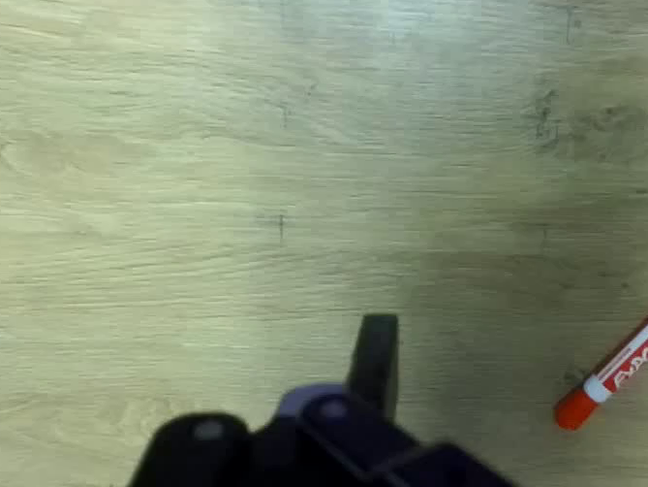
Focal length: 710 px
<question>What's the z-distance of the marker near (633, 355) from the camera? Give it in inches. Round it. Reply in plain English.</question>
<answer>The marker near (633, 355) lies at roughly 16 inches from the camera.</answer>
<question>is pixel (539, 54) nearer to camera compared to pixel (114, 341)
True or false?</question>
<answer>true</answer>
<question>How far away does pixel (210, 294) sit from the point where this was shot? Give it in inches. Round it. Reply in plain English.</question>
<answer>Pixel (210, 294) sits 17 inches from the camera.</answer>
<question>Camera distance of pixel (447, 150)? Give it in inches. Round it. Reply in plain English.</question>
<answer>From the viewpoint of this photo, pixel (447, 150) is 16 inches away.</answer>
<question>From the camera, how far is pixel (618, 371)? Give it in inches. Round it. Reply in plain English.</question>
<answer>The distance from the camera to pixel (618, 371) is 16 inches.</answer>
